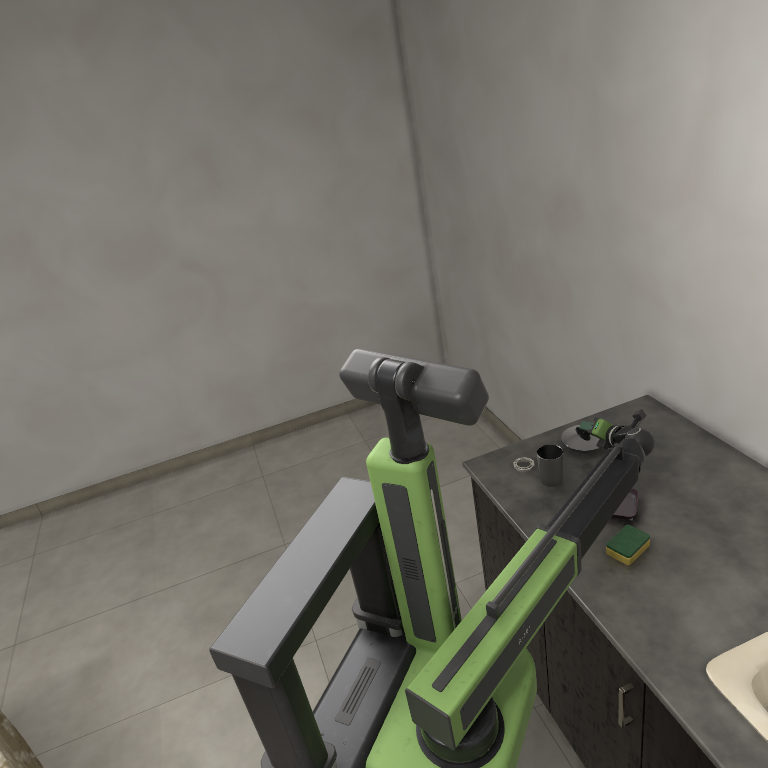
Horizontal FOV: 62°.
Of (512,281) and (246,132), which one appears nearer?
(512,281)

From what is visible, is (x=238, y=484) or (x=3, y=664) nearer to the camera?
(x=3, y=664)

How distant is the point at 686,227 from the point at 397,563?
1.220m

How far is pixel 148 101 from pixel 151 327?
1.083m

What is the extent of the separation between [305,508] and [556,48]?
2.252 metres

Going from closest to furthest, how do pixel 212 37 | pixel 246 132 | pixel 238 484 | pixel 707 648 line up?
pixel 707 648
pixel 212 37
pixel 246 132
pixel 238 484

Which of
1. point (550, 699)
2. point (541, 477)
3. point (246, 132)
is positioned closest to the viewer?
point (541, 477)

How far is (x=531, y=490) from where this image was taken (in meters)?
1.792

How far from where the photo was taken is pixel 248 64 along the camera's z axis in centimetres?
294.5

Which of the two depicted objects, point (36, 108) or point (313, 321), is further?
point (313, 321)

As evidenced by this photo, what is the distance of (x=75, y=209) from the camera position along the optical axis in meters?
2.952

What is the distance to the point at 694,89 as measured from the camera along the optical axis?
5.107 feet

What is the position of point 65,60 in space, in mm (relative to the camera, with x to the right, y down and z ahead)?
(-1362, -1384, 2708)

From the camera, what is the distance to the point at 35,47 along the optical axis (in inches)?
104.55

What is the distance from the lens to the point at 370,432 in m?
3.669

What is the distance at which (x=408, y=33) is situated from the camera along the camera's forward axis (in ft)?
9.869

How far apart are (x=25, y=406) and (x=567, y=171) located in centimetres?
281.9

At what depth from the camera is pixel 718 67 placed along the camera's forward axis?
147.4 cm

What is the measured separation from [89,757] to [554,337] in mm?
2300

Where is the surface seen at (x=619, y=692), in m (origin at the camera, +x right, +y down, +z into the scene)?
(0.506, 0.663, 1.360)

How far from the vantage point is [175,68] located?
285.4 centimetres

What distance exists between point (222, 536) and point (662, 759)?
7.308ft

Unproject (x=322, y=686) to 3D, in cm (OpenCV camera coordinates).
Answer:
(-22.1, 108.7, 227.4)
